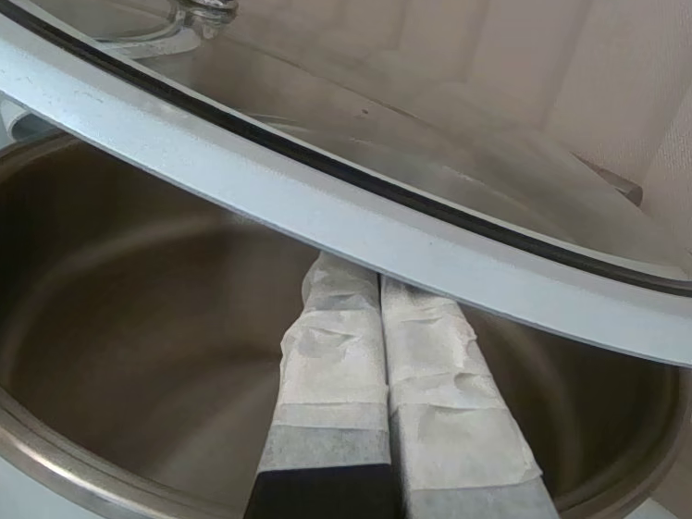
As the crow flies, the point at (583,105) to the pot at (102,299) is 0.339 metres.
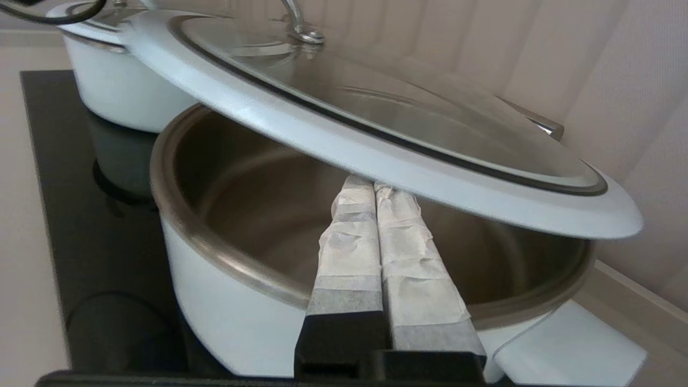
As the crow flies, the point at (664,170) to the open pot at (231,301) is 0.392 metres.
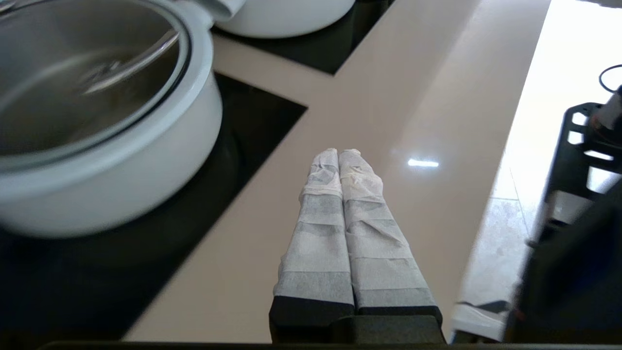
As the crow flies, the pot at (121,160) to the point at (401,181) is 0.333 metres.
